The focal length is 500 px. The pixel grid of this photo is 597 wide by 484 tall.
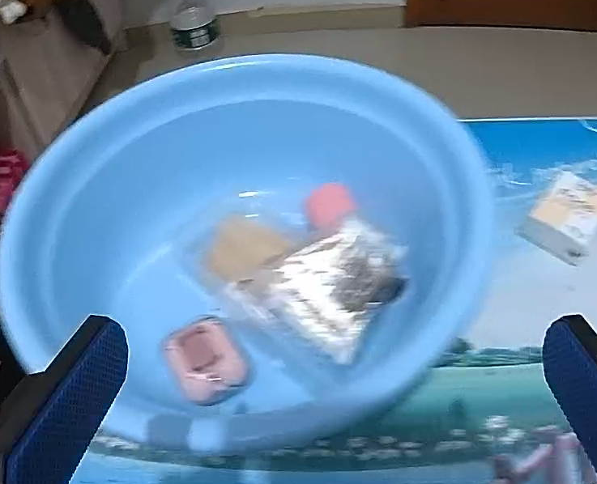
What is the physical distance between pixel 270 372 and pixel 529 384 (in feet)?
0.474

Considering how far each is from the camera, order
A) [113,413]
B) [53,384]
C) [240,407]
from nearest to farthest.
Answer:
[53,384] < [113,413] < [240,407]

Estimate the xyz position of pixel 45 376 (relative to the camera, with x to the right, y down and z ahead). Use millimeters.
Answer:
(-49, 27, 86)

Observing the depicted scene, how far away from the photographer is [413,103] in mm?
274

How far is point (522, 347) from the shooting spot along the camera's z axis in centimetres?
26.7

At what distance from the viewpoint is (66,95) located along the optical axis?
1213 millimetres

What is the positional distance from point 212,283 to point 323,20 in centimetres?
148.4

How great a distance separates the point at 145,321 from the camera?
299 mm

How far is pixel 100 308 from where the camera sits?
28.3cm

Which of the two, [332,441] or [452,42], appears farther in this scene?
[452,42]

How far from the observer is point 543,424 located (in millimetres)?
234

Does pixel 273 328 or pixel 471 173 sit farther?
pixel 273 328

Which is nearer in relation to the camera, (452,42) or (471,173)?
(471,173)

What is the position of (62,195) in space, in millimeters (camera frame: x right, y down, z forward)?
(-139, -24, 271)

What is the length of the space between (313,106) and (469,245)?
0.160 m

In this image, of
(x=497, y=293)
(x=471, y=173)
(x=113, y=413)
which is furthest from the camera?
(x=497, y=293)

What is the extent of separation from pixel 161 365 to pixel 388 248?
0.146m

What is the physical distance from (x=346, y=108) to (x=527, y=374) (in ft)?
0.650

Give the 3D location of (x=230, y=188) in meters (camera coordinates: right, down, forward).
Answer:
(-0.048, -0.037, 0.347)

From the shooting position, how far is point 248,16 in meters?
1.552

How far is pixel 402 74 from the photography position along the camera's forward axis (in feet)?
4.570

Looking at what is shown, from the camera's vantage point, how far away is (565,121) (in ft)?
1.300

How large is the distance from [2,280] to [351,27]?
1593mm
